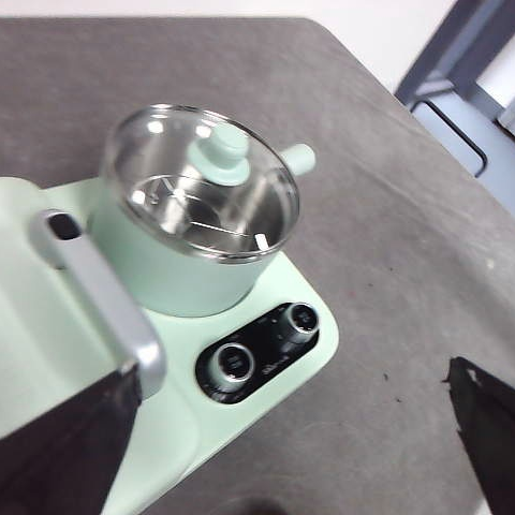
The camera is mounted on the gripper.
Camera's-eye view: which sideways move, left or right, would carry the gripper clear of the lid?
Right
Dragging the pot seen at (163, 267) to the left in the image: toward the centre or away from the centre?
Away from the centre
